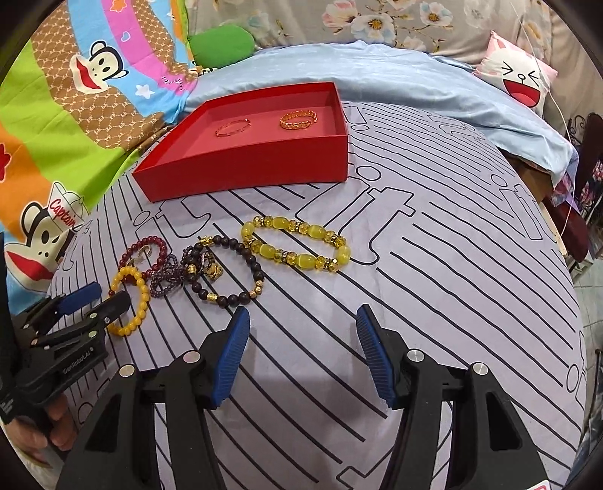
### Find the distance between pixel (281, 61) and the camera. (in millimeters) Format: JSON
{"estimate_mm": 620}

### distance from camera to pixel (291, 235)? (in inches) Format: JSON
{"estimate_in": 7.4}

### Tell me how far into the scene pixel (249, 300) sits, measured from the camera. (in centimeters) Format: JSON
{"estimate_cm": 15.8}

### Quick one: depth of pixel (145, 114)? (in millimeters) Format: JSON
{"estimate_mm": 416}

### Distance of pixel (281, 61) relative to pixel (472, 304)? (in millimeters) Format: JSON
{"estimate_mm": 893}

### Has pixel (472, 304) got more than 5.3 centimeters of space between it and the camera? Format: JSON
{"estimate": true}

